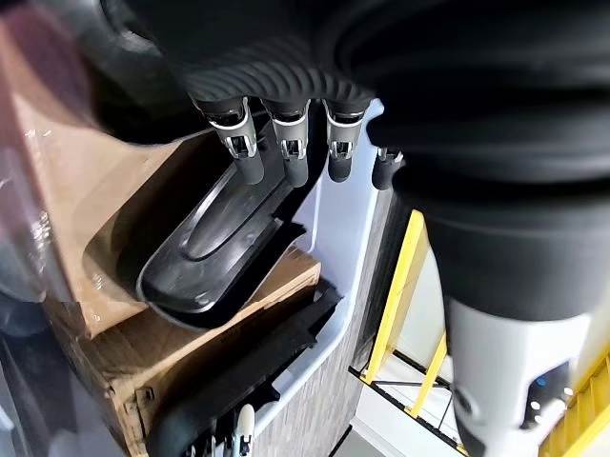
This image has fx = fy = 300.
From where the picture was taken, the surface at column 309, row 35 is about 6cm away.
The surface at column 319, row 88 and the surface at column 473, row 386 sit about 9cm from each other.
Of the surface at column 473, row 386 and the surface at column 114, row 66, the shallower in depth is the surface at column 473, row 386.
The surface at column 309, row 35 lies at a distance from the surface at column 114, row 66 of about 16cm.
Checking the surface at column 319, row 88 against the surface at column 34, row 83, the farther from the camera turns out to be the surface at column 34, row 83.
A string stretched from the surface at column 34, row 83 to the surface at column 484, row 357 would measure 21cm.
